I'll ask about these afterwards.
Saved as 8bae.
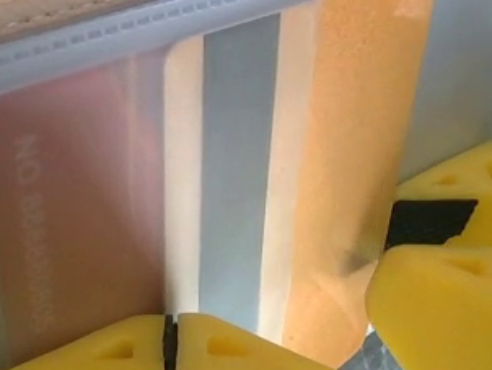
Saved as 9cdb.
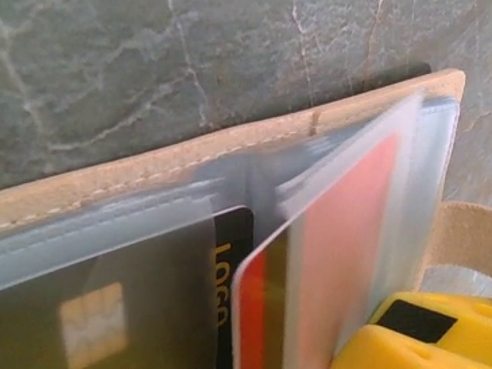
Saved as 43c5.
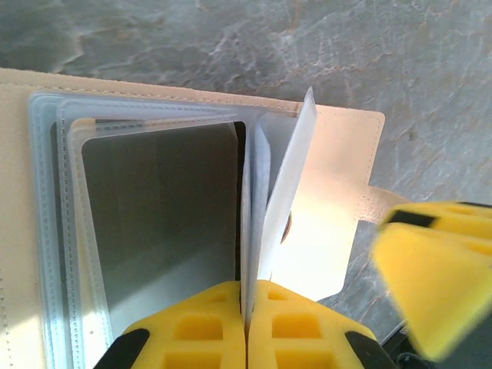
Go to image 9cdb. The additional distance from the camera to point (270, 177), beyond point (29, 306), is 23 mm.
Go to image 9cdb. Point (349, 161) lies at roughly 96 mm from the camera.
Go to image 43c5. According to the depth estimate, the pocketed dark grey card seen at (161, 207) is 102 mm from the camera.
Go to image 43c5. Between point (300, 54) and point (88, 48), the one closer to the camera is point (88, 48).
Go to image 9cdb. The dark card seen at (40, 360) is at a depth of 64 mm.
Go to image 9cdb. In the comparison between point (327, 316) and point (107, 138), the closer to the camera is point (107, 138).
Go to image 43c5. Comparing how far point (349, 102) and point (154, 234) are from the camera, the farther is point (349, 102).
